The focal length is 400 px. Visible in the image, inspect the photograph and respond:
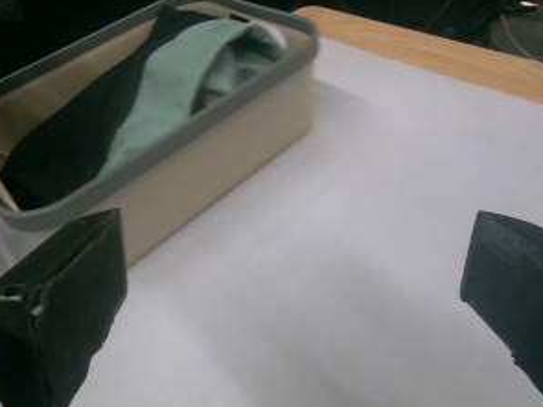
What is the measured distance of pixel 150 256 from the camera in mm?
299

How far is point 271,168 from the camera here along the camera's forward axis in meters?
0.34

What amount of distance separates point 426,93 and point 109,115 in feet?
0.94

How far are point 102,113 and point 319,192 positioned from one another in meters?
0.19

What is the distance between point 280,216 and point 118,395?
164 millimetres

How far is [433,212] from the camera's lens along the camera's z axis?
11.55 inches

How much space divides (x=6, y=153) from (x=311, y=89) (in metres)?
0.28

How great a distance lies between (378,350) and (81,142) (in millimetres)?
273

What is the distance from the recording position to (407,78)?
1.337 ft

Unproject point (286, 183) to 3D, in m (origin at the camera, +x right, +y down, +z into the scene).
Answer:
(0.012, -0.017, 0.331)

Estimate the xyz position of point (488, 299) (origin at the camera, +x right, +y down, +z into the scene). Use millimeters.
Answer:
(46, 20, 86)

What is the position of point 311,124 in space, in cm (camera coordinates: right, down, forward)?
(3.6, -7.2, 36.7)

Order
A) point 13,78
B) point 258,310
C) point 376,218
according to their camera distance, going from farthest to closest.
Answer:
point 13,78 → point 376,218 → point 258,310

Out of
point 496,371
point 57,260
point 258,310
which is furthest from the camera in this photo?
point 258,310

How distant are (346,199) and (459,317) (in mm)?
114

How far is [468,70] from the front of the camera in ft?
1.42

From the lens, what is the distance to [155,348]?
0.25 metres

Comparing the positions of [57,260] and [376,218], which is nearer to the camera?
[57,260]

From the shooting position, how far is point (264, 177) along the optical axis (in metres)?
0.34

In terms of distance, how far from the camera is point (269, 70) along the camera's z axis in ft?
0.93

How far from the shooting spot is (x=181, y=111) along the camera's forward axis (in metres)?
0.29

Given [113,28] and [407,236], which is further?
[113,28]

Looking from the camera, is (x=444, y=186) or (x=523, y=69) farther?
(x=523, y=69)
